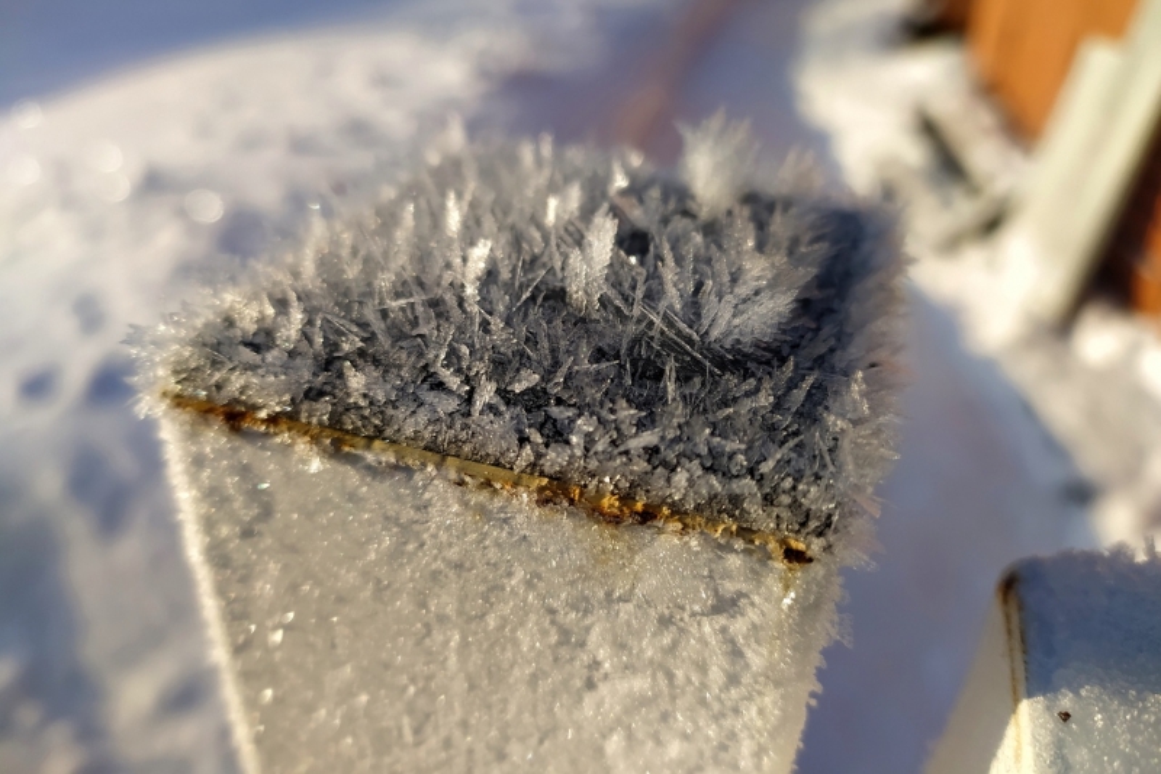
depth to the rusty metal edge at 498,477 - 8 cm
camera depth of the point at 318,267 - 9 cm
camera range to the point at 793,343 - 9 cm
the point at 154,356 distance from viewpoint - 9 cm
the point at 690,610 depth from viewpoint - 8 cm
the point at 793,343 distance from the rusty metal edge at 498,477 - 4 cm
